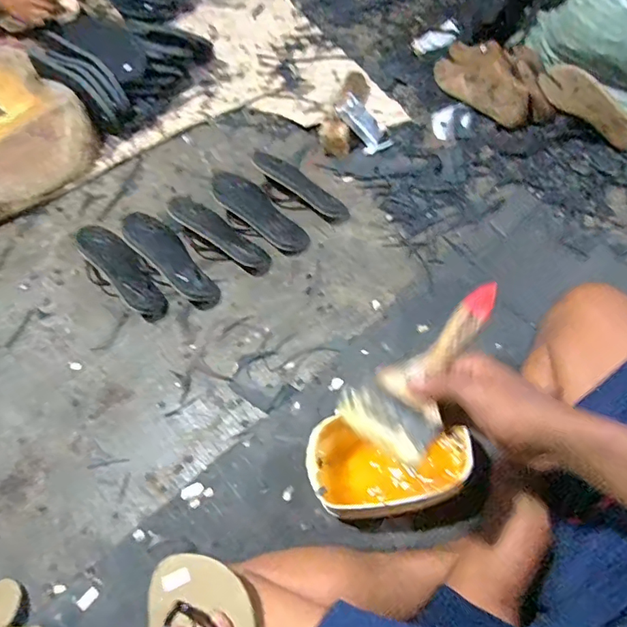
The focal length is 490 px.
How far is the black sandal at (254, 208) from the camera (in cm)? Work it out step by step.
Opposite edges: (213, 175), (307, 248)
Actual size across the line of sight ≈ 22.6 cm
Size in pixels = sqrt((307 - 213)^2 + (248 - 175)^2) = 119 px
Depth = focal length * actual size / size in pixels = 490 * 22.6 / 119 = 93.1 cm
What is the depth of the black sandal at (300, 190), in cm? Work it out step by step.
Opposite edges: (253, 153), (347, 219)
Actual size across the line of sight ≈ 22.1 cm
Size in pixels = sqrt((347 - 253)^2 + (219 - 153)^2) = 115 px
Depth = focal length * actual size / size in pixels = 490 * 22.1 / 115 = 94.2 cm
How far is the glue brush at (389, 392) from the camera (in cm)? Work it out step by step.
Opposite edges: (492, 281), (380, 450)
Actual size across the line of sight ≈ 16.7 cm
Size in pixels = sqrt((492 - 380)^2 + (450 - 281)^2) = 203 px
Depth = focal length * actual size / size in pixels = 490 * 16.7 / 203 = 40.3 cm
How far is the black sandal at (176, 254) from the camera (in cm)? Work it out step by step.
Opposite edges: (127, 214), (217, 303)
Actual size across the line of sight ≈ 22.8 cm
Size in pixels = sqrt((217 - 127)^2 + (303 - 214)^2) = 127 px
Depth = focal length * actual size / size in pixels = 490 * 22.8 / 127 = 88.0 cm
